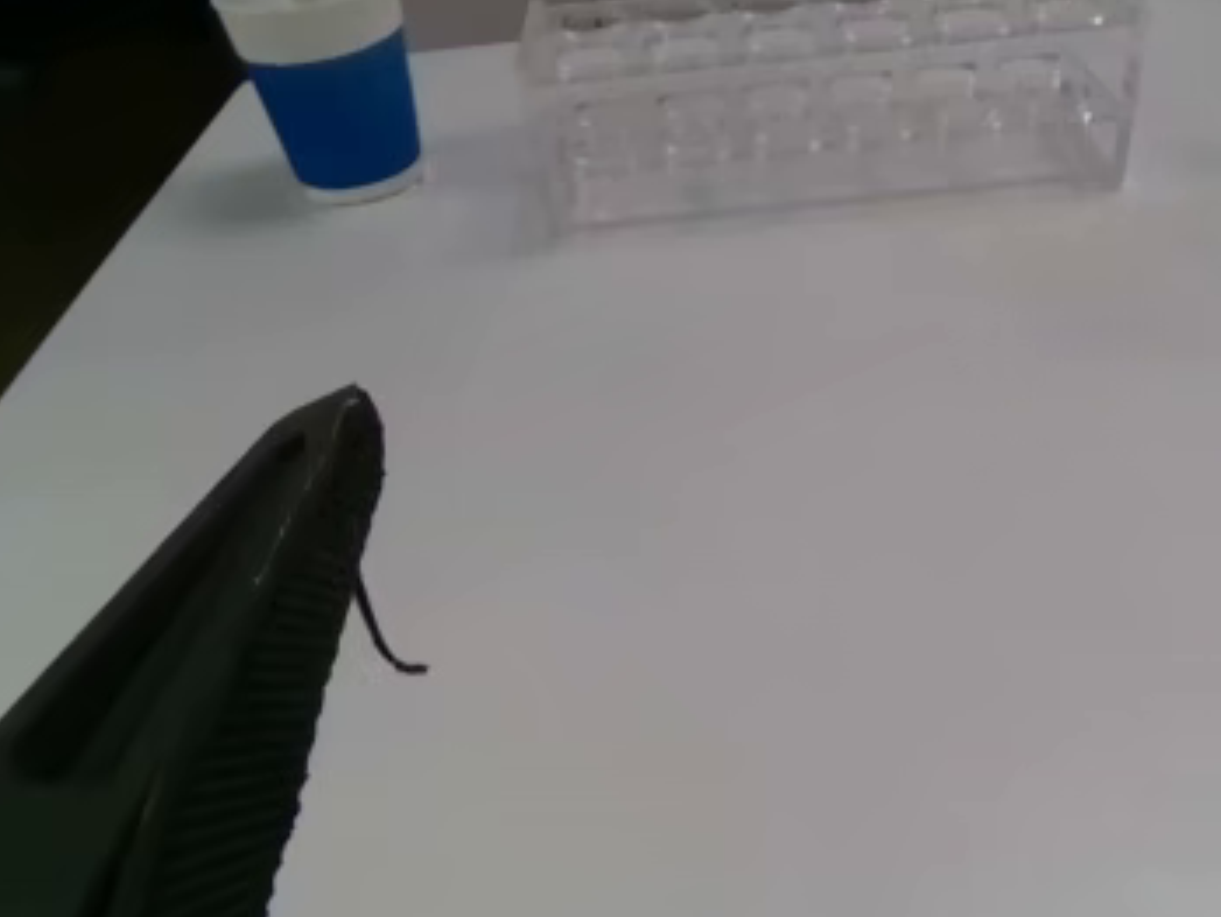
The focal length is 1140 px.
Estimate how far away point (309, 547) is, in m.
0.099
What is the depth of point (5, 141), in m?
2.675
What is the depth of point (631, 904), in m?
0.241
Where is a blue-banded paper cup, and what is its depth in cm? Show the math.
Pixel: (316, 43)
Endpoints: (257, 88), (406, 69)
Size in pixels = sqrt((406 - 257)**2 + (88 - 69)**2) = 150 px
True size ~ 6.2 cm
Distance from the camera = focal length * true size / size in pixels = 1140 * 6.2 / 150 = 47.1 cm
